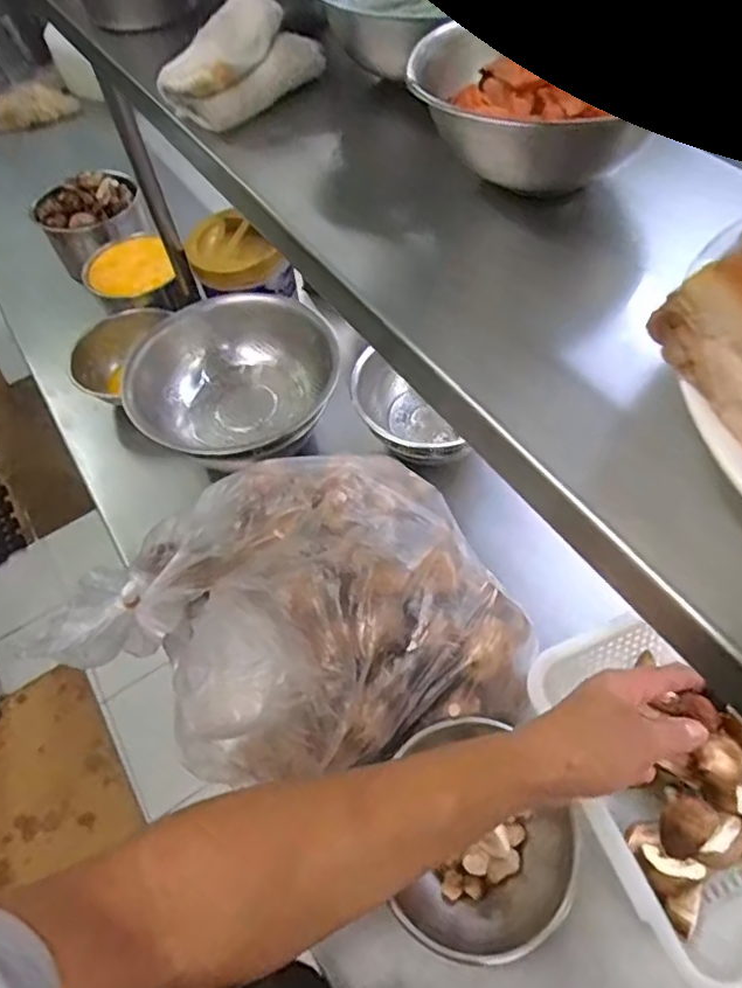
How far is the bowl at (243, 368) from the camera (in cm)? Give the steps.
Opposite edges: (122, 378), (338, 378)
Physical size: about 28.2 cm
Apparent size = 338 - 122 = 216 px
Focal length: about 660 px
Distance from the camera = focal length * physical size / apparent size = 660 * 28.2 / 216 = 86.2 cm
